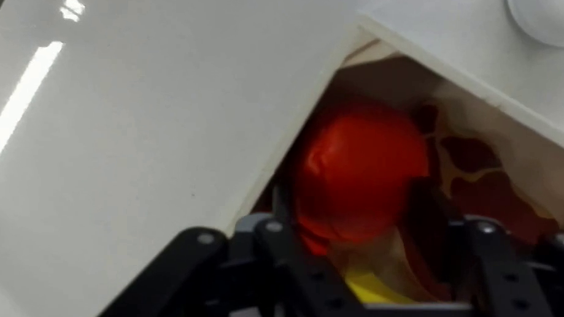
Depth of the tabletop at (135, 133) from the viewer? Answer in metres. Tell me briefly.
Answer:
Somewhere near 0.233 metres.
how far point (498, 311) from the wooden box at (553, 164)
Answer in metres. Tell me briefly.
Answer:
Approximately 0.132 metres.
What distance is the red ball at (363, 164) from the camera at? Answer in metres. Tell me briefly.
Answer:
The depth is 0.165 metres.
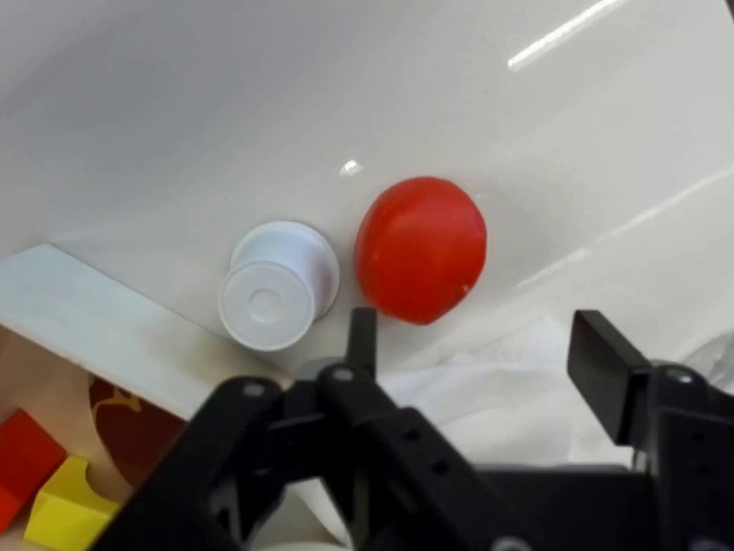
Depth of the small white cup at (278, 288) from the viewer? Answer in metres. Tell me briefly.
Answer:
Somewhere near 0.211 metres.
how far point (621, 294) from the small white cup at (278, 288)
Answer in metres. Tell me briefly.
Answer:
Approximately 0.158 metres.
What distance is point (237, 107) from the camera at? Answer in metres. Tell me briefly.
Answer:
The depth is 0.237 metres.
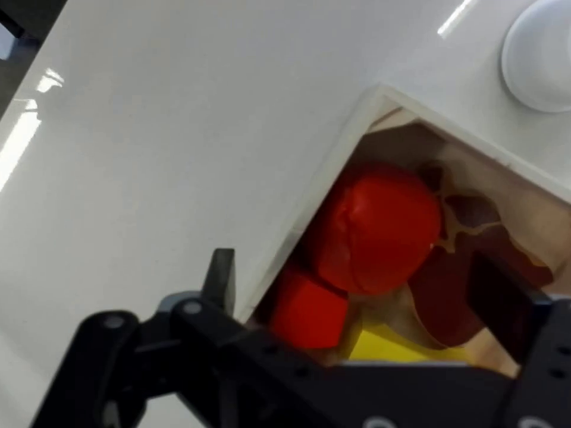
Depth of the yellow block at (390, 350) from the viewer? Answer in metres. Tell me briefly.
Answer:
Somewhere near 0.212 metres.
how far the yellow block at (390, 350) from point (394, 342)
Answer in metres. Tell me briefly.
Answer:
Approximately 0.004 metres.
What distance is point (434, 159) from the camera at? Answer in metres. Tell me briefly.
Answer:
The depth is 0.208 metres.
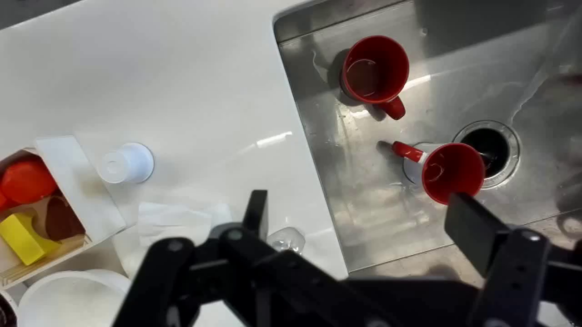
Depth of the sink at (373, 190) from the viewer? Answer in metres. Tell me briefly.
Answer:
Somewhere near 1.129 metres.
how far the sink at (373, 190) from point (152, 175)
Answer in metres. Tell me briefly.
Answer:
Approximately 0.843 metres.
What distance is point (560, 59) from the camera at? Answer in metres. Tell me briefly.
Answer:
The depth is 1.055 metres.
